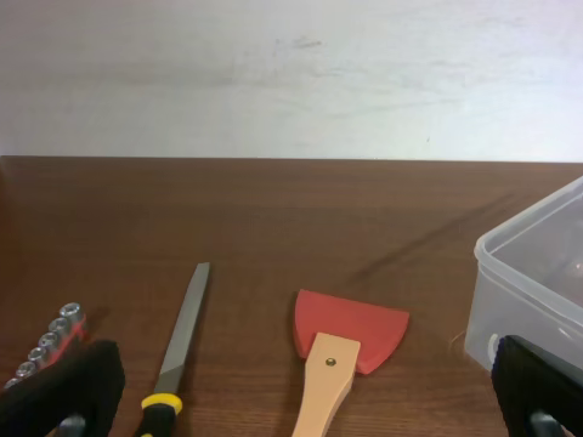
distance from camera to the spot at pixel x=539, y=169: 57cm.
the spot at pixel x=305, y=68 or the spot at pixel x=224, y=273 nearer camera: The spot at pixel x=224, y=273.
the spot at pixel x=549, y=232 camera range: 31cm.
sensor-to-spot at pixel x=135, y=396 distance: 28cm.
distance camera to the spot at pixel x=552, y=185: 53cm.
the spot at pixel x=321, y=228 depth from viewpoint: 46cm.
